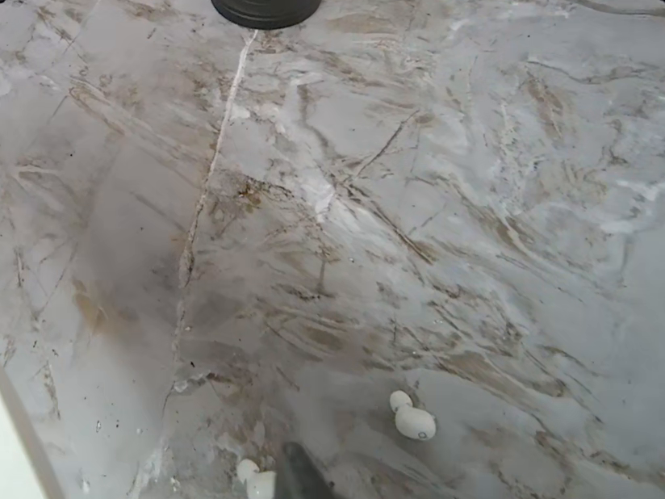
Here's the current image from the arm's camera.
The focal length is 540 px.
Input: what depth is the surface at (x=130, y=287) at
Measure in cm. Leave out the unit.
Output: 37.1
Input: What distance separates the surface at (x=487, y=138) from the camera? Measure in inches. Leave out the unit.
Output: 19.7
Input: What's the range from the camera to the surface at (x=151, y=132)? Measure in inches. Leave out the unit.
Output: 17.3
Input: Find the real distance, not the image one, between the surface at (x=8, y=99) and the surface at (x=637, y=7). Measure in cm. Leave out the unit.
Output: 60.6
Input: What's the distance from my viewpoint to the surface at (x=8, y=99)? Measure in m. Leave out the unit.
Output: 0.428
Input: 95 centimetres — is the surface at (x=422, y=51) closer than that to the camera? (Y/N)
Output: Y
